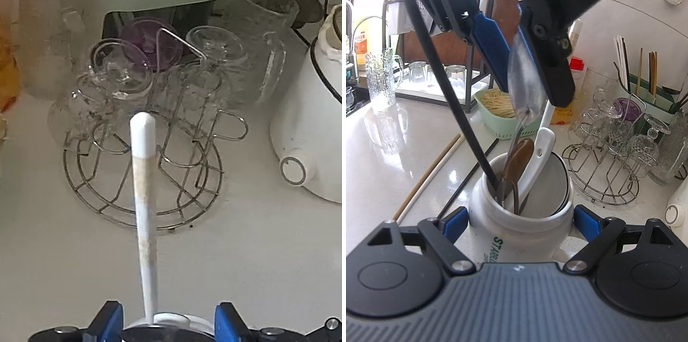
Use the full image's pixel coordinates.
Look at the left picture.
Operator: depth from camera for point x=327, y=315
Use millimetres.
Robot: 383
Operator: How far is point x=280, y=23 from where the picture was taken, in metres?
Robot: 0.411
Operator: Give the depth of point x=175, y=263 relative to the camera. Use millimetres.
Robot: 381
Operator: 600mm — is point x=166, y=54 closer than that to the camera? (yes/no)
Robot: yes
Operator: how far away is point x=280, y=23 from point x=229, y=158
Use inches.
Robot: 6.6
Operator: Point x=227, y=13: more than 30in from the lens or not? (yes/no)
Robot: no
